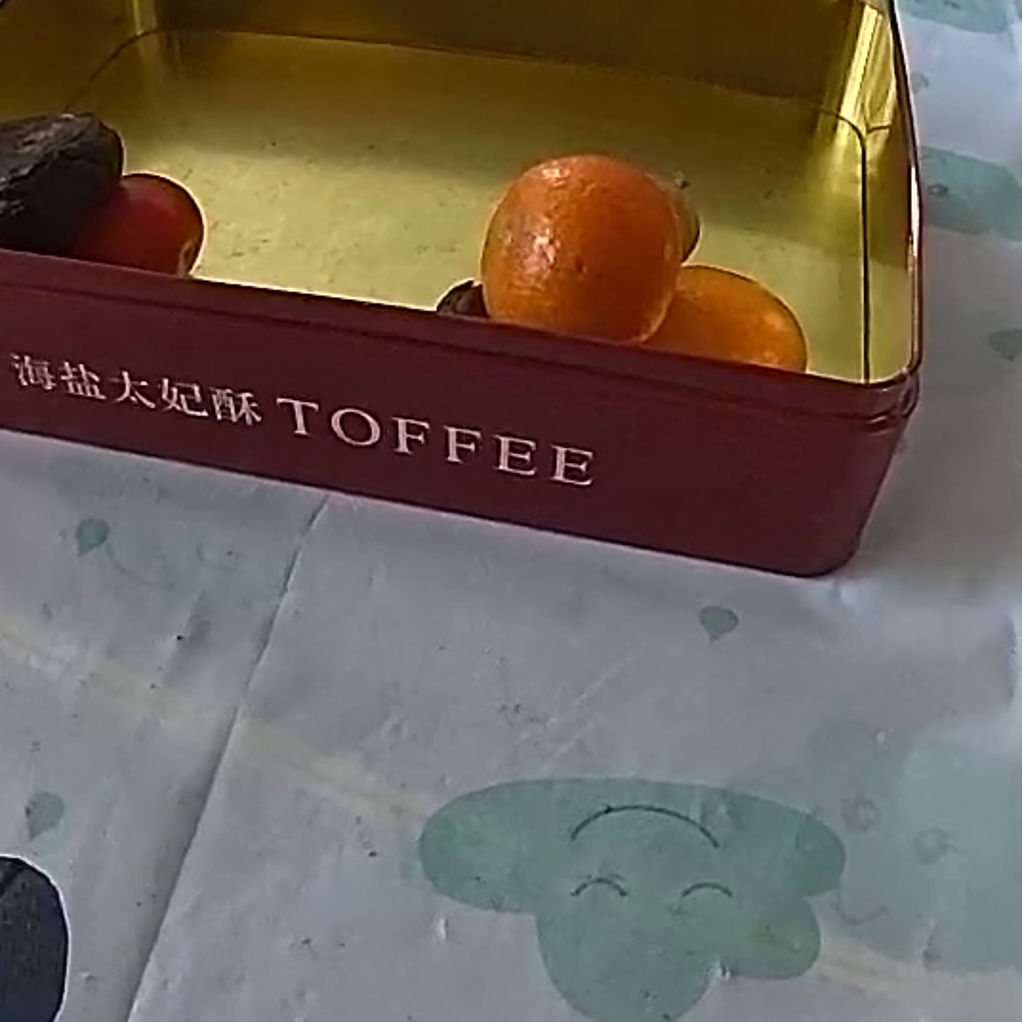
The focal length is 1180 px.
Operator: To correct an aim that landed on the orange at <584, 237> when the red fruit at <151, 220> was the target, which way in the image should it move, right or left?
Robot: Left.
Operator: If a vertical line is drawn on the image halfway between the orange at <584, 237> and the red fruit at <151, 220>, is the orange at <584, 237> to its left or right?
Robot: Right.
